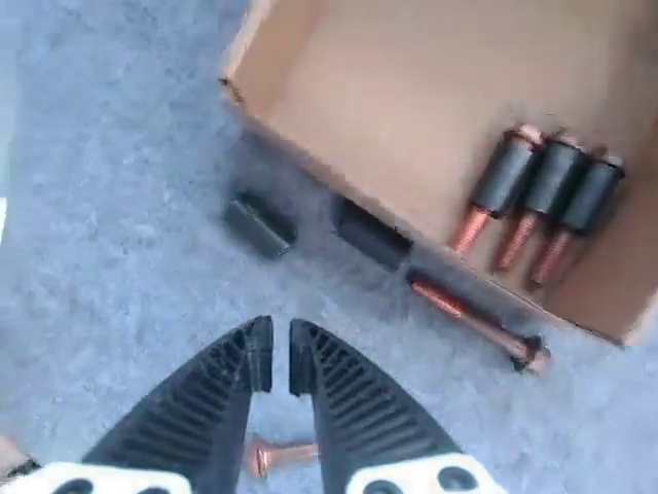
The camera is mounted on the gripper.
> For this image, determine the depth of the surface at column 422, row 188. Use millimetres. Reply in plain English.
I'd say 242 millimetres.
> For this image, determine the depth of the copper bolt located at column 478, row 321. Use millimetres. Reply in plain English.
I'd say 233 millimetres.
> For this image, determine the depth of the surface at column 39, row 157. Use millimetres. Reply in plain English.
I'd say 248 millimetres.
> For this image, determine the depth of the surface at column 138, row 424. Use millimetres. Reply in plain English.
I'd say 83 millimetres.
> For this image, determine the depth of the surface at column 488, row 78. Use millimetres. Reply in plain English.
I'd say 242 millimetres.
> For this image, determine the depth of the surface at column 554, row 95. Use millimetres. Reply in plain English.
I'd say 241 millimetres.
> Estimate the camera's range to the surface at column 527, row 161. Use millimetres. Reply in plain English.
225 millimetres, roughly.
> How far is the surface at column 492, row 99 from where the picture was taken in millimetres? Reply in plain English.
Approximately 242 millimetres.
